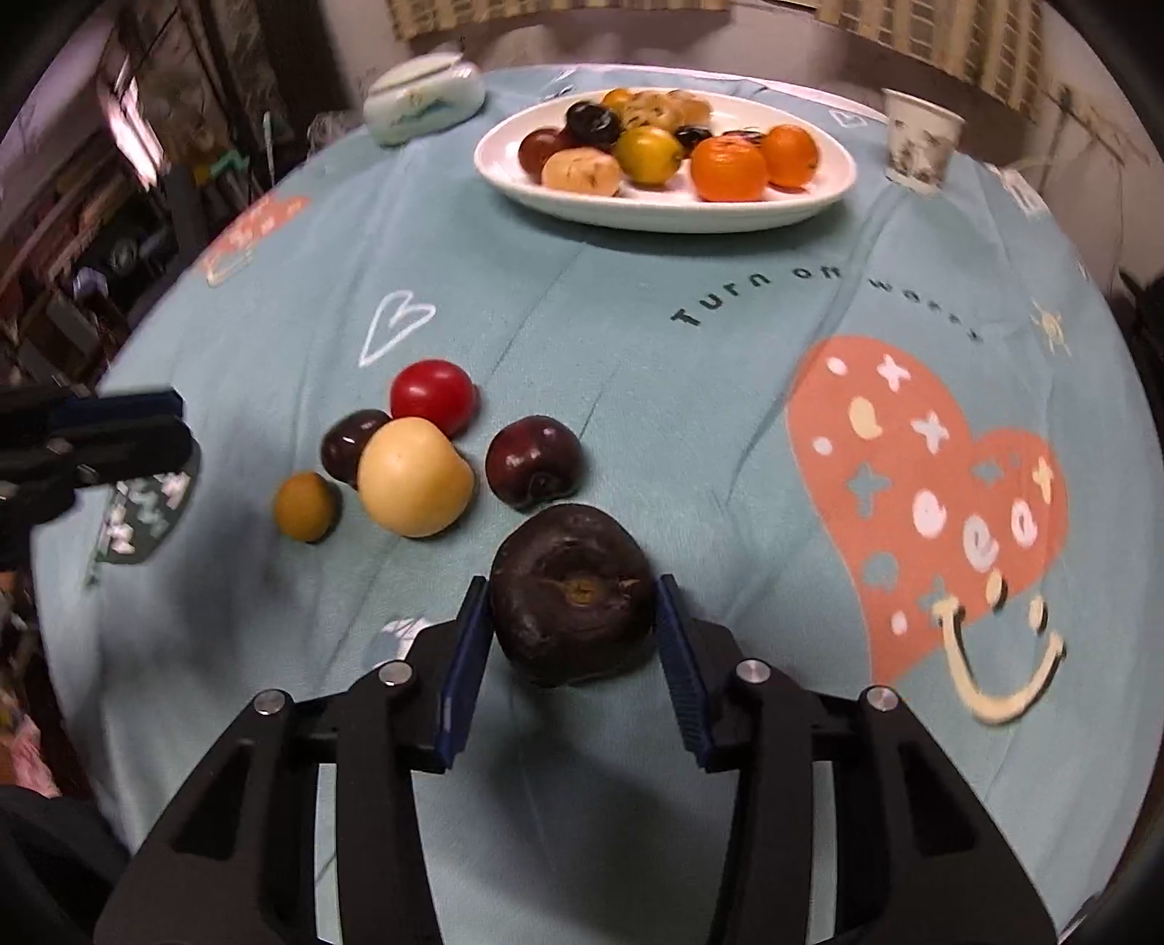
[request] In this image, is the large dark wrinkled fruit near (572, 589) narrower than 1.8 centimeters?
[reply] No
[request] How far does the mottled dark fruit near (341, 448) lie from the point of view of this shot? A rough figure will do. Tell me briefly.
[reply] Around 15 centimeters.
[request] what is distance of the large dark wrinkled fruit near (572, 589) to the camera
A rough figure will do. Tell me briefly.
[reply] 11 centimeters.
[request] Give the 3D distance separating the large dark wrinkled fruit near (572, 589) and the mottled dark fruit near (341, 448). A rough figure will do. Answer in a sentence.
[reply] It comes to 10 centimeters.
